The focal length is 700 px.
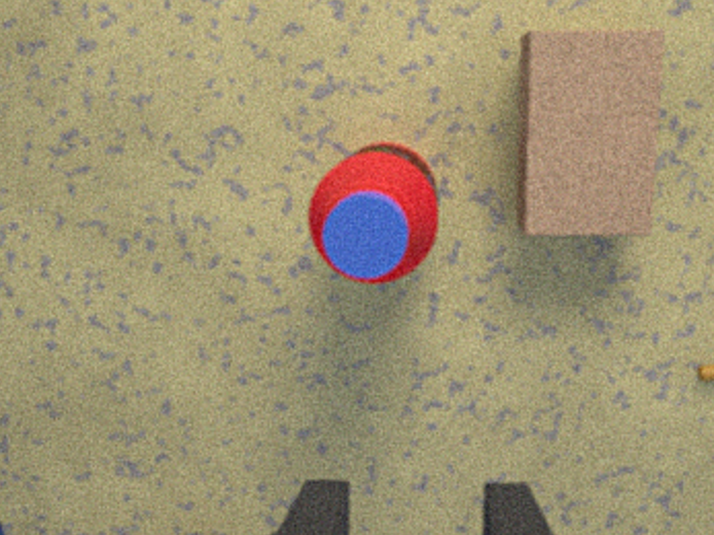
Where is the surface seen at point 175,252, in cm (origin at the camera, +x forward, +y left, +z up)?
(38.2, 9.5, 0.9)

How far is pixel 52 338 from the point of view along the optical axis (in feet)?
1.317

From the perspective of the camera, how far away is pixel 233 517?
0.417 m

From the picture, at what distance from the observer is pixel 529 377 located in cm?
37.8

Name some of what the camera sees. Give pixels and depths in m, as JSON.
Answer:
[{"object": "box", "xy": [587, 132], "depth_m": 0.310}, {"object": "bottle", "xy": [371, 217], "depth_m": 0.248}]

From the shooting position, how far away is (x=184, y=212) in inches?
14.82

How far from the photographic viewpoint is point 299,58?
1.152ft

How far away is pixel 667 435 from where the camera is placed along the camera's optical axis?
0.378 m

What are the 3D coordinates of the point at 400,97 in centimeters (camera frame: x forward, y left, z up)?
(35.0, -2.2, 8.5)

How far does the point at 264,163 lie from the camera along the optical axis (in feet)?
1.200

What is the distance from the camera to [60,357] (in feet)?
1.324
